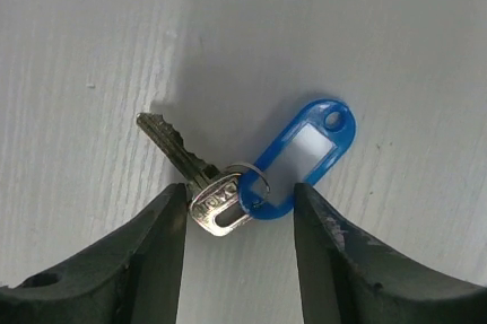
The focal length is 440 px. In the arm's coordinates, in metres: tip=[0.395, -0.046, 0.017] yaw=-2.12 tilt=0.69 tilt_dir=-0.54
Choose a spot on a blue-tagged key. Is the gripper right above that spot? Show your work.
Blue-tagged key: at (216, 199)
Spot straight below the gripper: (238, 192)
Gap right in the image ~ -0.006 m
Gap up in the image ~ -0.003 m
Image right, in the arm's axes = (cos(yaw), sin(yaw)) = (cos(-2.12), sin(-2.12)) = (-0.522, -0.853)
Image up, in the arm's axes = (-sin(yaw), cos(yaw)) = (0.853, -0.522)
Move = gap right * image right + gap up * image up = -0.006 * (-0.522, -0.853) + (-0.003) * (0.853, -0.522) = (0.001, 0.007) m
Target = tip + move = (0.395, -0.046) + (0.001, 0.007) = (0.396, -0.039) m
Distance to move = sqrt(0.001**2 + 0.007**2) = 0.007 m
Lined up (within 0.02 m)? 0.007 < 0.02, so yes
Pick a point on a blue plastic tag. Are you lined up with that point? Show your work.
Blue plastic tag: at (301, 154)
Spot straight below the gripper: (238, 192)
Gap right in the image ~ 0.021 m
Gap up in the image ~ 0.013 m
Image right, in the arm's axes = (cos(yaw), sin(yaw)) = (cos(-2.12), sin(-2.12)) = (-0.522, -0.853)
Image up, in the arm's axes = (-sin(yaw), cos(yaw)) = (0.853, -0.522)
Move = gap right * image right + gap up * image up = 0.021 * (-0.522, -0.853) + 0.013 * (0.853, -0.522) = (0.000, -0.025) m
Target = tip + move = (0.395, -0.046) + (0.000, -0.025) = (0.395, -0.071) m
Distance to move = sqrt(0.000**2 + (-0.025)**2) = 0.025 m
Lined up (within 0.02 m)? 0.025 >= 0.02, so no
